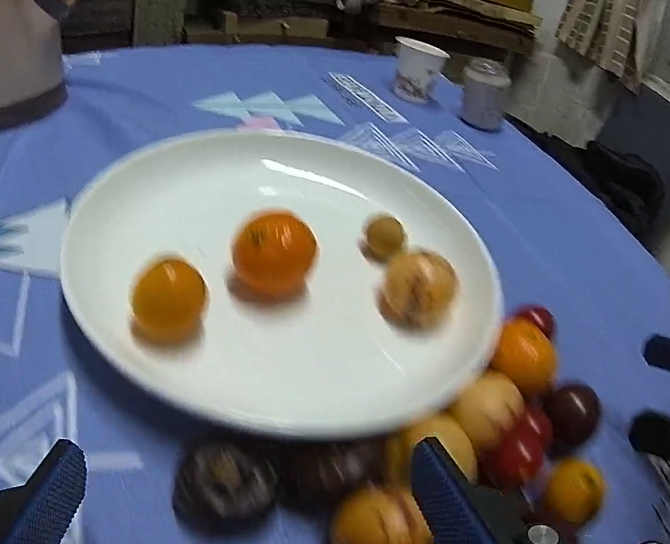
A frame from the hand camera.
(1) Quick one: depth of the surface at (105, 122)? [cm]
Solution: The distance between the lens and the surface at (105, 122) is 39.8 cm.
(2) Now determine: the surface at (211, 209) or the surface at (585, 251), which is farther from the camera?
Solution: Comparing the surface at (211, 209) with the surface at (585, 251), the object at greater depth is the surface at (585, 251).
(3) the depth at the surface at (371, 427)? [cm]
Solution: The range from the camera to the surface at (371, 427) is 16.8 cm.
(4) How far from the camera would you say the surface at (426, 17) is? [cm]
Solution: Judging by eye, the surface at (426, 17) is 136.0 cm from the camera.
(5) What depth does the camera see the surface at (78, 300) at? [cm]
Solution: From the viewpoint of this photo, the surface at (78, 300) is 18.3 cm away.
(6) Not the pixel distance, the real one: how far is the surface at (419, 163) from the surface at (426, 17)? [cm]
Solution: A straight line from the surface at (419, 163) to the surface at (426, 17) would be 122.0 cm long.
